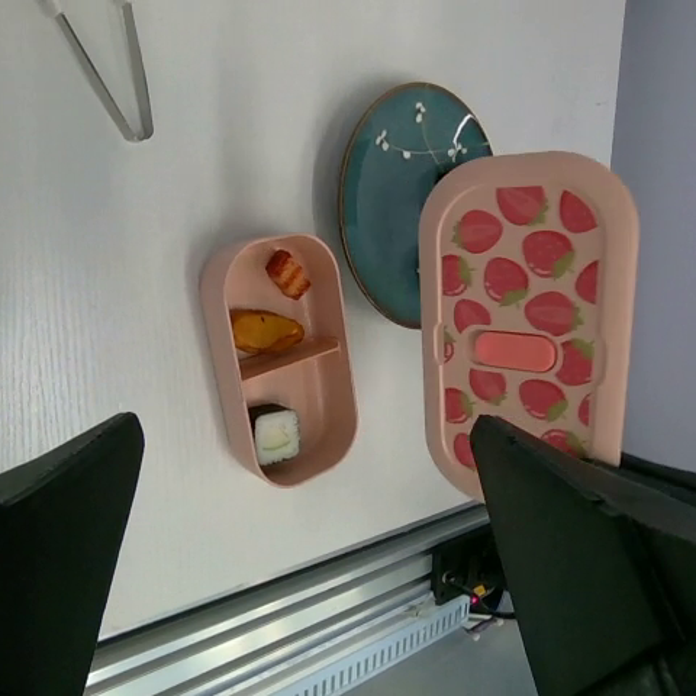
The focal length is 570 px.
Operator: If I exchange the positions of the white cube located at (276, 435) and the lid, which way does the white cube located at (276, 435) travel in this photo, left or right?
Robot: Right.
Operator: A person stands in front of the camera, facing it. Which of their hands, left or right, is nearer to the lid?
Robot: Left.
